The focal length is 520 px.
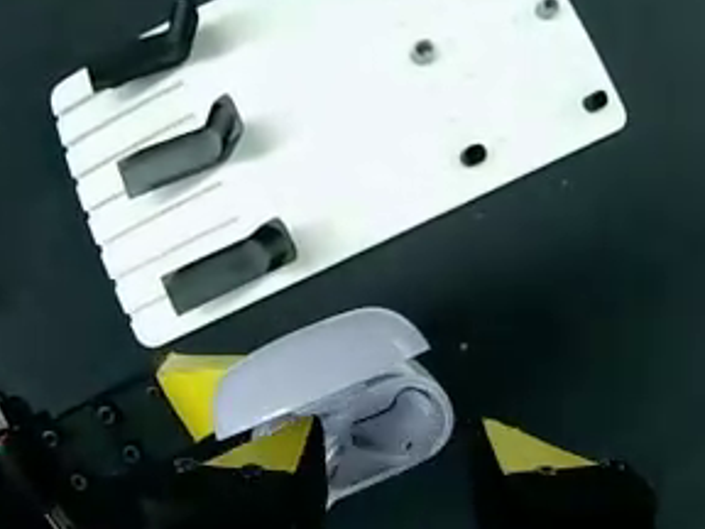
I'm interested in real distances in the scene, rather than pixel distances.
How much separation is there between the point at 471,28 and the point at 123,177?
0.645 ft

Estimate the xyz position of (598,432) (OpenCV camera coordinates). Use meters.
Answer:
(0.146, 0.105, 0.277)

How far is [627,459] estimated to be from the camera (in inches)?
10.94

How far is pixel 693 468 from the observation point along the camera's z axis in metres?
0.280

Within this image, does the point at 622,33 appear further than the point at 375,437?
Yes

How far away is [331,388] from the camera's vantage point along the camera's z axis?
0.316ft

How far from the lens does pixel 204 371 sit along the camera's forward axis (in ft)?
0.405

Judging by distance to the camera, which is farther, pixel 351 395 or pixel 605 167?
pixel 605 167

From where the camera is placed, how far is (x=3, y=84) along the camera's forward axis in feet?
0.853

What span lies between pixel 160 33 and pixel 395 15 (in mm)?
125

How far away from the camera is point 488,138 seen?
0.845ft

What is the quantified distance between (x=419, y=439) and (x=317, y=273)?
160 mm

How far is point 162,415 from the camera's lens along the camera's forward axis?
12.0 cm

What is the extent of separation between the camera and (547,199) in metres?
0.268

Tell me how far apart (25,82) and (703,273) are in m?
0.442

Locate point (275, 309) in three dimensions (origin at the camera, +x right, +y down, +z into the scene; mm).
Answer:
(-40, 24, 268)

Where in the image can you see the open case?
(341, 402)

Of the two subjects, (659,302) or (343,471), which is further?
(659,302)
